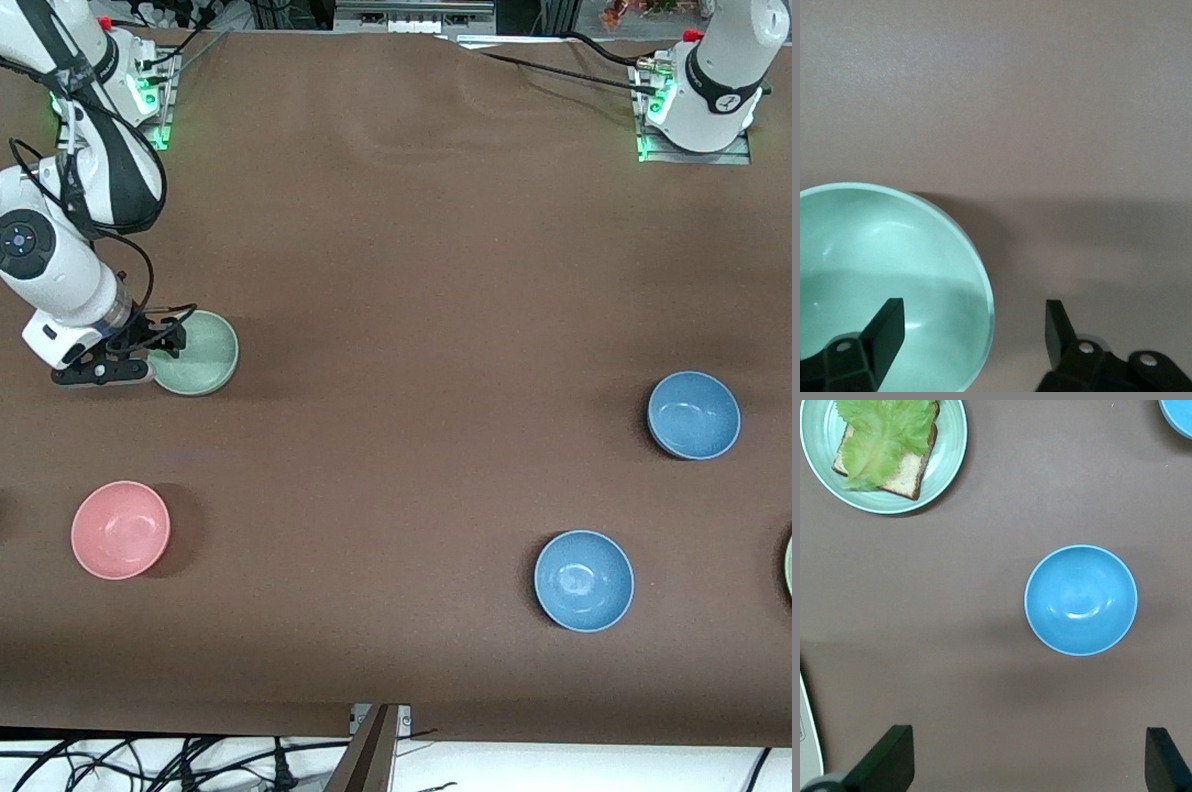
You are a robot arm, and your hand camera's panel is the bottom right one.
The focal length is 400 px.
left or right to line up w/ the blue bowl at pixel (1081, 599)?
A) right B) left
Answer: A
Along the gripper's pointing direction, would the blue bowl at pixel (1081, 599) lie beyond a 81cm advance?
A) Yes B) No
Answer: B
